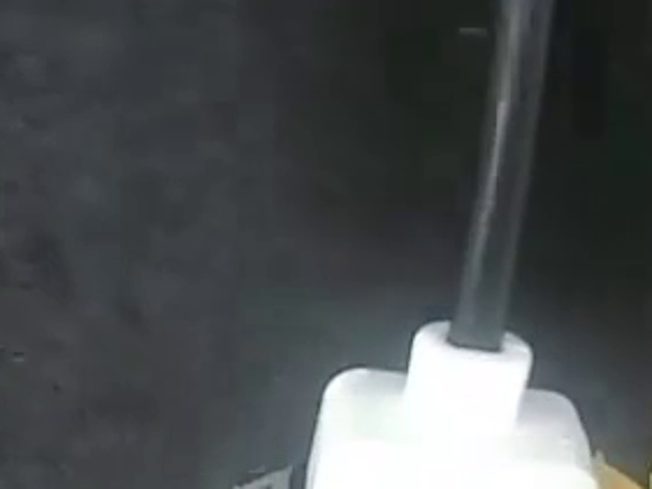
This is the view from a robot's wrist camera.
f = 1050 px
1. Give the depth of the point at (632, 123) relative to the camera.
The depth is 4.5 inches.
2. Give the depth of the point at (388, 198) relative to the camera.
The depth is 4.8 inches.
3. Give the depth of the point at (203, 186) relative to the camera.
The depth is 4.7 inches.
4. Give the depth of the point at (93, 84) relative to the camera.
The depth is 4.4 inches.
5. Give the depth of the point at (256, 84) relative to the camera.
The depth is 4.4 inches.
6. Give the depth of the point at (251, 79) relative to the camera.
The depth is 4.4 inches.
